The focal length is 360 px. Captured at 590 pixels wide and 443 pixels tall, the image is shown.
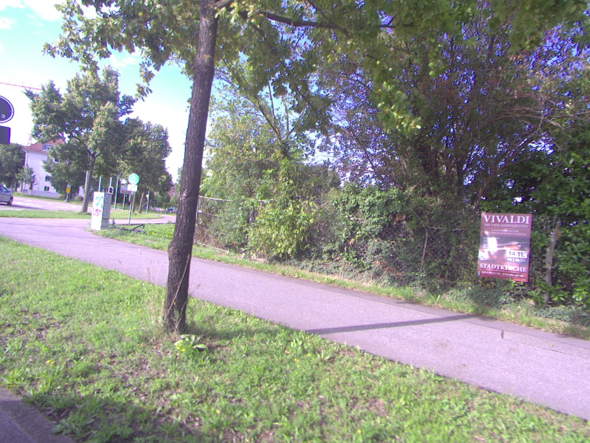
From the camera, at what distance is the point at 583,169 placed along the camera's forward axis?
6004mm

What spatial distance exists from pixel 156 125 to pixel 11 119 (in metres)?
28.3

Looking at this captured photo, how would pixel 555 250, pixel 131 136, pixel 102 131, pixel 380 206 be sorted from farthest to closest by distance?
pixel 131 136
pixel 102 131
pixel 380 206
pixel 555 250

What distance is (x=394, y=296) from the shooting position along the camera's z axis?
7.06 metres

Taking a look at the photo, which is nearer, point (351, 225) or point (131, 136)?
point (351, 225)

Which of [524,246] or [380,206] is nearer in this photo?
[524,246]

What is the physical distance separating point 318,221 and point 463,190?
11.5 feet

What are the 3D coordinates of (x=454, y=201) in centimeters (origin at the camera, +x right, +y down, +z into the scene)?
(331, -39, 737)

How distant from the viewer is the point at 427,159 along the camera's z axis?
796 cm

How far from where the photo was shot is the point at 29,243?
966cm

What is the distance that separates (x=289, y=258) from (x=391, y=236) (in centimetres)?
261

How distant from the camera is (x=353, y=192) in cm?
845

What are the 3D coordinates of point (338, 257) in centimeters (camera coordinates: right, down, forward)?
(104, 83, 854)

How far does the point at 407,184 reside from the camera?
819 cm

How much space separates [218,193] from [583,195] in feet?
36.1

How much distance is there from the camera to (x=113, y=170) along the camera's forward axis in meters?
29.0

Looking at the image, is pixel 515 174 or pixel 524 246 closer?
pixel 524 246

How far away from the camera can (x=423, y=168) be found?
8.10 metres

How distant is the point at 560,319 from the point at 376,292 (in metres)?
3.19

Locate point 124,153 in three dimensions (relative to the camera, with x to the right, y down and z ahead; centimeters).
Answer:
(-1124, -434, 2501)

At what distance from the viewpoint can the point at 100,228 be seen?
1473cm

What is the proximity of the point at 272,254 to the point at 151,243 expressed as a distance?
442cm

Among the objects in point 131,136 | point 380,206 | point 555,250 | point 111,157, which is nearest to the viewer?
point 555,250
